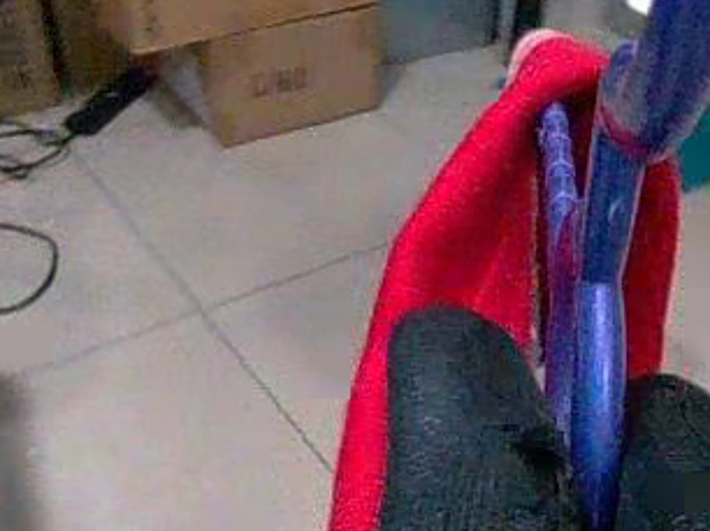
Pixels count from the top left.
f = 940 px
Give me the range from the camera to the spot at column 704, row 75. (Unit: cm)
6.6cm
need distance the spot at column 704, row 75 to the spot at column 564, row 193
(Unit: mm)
53mm
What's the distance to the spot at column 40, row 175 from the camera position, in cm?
151.8cm
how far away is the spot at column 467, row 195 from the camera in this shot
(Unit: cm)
12.9cm
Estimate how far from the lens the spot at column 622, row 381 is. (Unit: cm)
8.3cm
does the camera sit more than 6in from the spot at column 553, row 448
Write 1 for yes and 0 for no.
0
